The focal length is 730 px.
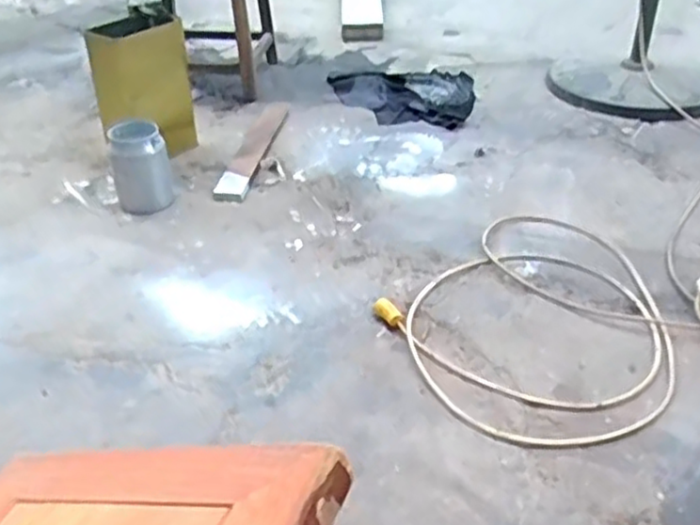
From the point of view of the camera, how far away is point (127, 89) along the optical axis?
1258 mm

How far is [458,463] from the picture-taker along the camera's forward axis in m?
0.80

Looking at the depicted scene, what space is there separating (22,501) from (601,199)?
1.10 meters

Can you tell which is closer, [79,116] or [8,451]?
[8,451]

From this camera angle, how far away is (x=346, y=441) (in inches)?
33.08

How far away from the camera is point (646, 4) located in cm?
159.9

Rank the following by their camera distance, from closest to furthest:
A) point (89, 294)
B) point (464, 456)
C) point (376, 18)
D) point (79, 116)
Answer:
point (464, 456)
point (89, 294)
point (79, 116)
point (376, 18)

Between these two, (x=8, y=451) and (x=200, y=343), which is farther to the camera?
(x=200, y=343)

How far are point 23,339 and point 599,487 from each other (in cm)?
74.2

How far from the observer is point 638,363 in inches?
36.21

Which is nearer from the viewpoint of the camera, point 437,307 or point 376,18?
point 437,307

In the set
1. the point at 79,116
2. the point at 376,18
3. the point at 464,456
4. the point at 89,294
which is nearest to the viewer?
the point at 464,456

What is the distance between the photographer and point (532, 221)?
120.5 cm

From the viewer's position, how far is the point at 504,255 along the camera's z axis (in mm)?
1138

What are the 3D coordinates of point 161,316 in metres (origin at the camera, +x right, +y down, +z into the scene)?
(-0.260, 0.075, 1.004)

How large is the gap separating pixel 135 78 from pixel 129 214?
0.24 meters

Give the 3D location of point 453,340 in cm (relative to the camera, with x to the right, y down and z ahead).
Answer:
(13.9, 10.5, 98.3)

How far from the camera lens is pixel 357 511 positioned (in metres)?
0.77

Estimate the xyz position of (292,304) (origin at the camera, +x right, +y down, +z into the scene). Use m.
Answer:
(-0.082, 0.059, 1.033)

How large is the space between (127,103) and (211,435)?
67.1 centimetres

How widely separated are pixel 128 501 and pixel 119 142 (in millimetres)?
932

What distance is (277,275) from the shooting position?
1.09m

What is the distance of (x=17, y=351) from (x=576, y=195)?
3.000 ft
